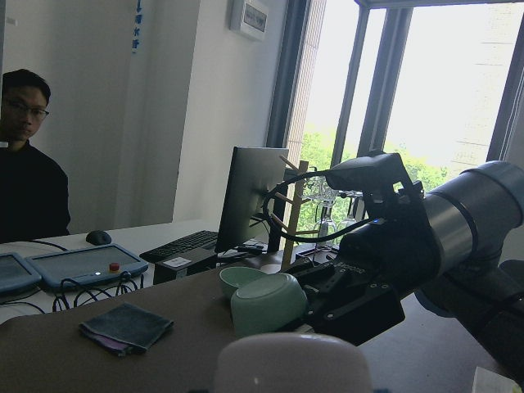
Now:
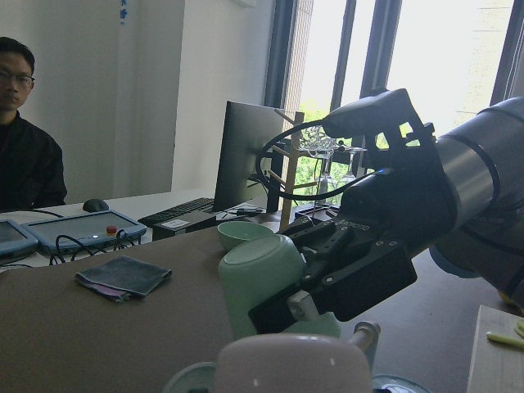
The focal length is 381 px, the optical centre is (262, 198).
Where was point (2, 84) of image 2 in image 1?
[17, 116]
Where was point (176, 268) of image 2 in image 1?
[177, 318]
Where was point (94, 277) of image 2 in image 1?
[97, 328]
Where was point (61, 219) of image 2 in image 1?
[65, 252]
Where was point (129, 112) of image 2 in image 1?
[136, 138]
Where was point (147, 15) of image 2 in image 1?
[158, 47]
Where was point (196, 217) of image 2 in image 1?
[198, 255]
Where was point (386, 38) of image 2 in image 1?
[389, 76]
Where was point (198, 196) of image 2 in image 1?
[200, 229]
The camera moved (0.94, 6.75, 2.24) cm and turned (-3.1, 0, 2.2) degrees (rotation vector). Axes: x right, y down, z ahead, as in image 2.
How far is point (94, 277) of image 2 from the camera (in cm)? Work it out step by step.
Match in image 1: (97, 328)
Lens distortion: small
Without the rotation = (97, 328) rotated by (3.1, 0, -2.2) degrees = (104, 311)
Parallax in y = 311 - 277 = 34 px
Pixels from centre = 311 - 198 = 113 px
Depth = (focal length · move down - pixels from centre · move ahead) / parallax = (381 · 6.75 - 113 · 2.24) / 34 = (2571.75 - 253.12) / 34 = 2318.63 / 34 = 68.2 cm
